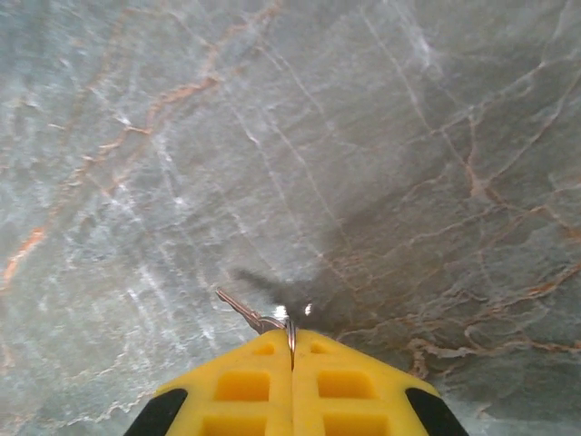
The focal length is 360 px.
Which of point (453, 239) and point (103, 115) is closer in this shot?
point (453, 239)

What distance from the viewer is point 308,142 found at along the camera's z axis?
0.087 metres

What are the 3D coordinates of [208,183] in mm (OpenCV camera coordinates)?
(-25, -9, 104)

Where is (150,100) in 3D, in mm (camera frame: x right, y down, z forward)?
(-43, -34, 105)

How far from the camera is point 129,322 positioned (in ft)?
0.457

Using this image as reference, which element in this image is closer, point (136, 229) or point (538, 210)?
point (538, 210)

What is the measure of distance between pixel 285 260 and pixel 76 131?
0.089 meters

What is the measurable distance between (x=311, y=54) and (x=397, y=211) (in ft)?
0.135

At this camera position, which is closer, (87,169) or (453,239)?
(453,239)

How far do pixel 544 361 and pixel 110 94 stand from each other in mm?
137

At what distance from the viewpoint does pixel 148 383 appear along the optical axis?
145 millimetres

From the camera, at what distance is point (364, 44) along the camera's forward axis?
76mm

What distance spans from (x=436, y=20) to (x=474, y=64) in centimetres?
1.1

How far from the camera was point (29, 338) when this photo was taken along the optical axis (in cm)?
18.2

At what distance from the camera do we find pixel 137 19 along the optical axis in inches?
3.93

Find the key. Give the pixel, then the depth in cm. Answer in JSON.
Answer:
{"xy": [242, 310], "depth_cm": 11.1}

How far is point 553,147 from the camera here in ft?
0.216

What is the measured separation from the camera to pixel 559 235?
0.069 metres
